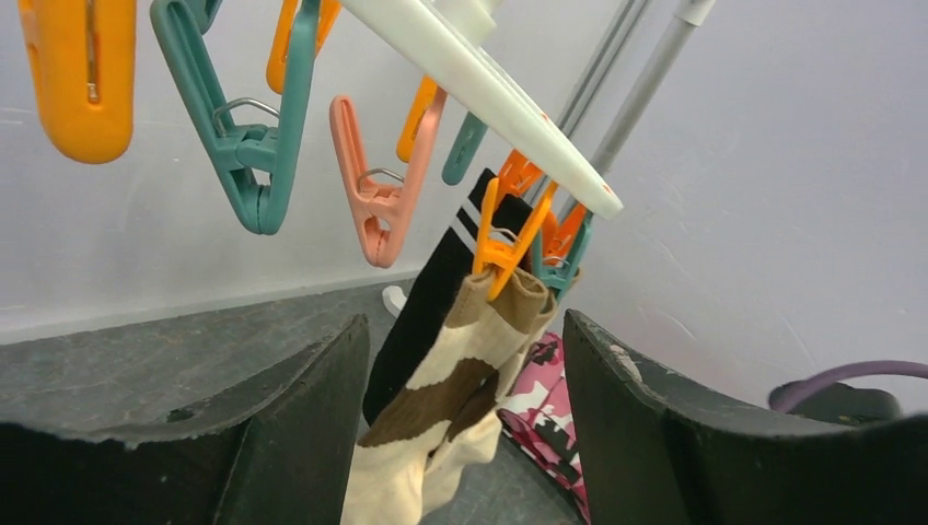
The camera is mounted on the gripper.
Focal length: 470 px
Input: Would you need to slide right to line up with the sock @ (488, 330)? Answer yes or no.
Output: yes
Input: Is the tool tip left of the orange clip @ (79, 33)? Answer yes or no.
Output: no
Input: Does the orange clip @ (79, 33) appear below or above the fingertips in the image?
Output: above
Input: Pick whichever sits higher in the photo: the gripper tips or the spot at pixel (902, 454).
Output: the gripper tips
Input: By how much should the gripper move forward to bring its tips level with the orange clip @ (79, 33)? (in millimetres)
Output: 15 millimetres
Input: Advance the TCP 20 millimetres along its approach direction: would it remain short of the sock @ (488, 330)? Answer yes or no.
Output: yes
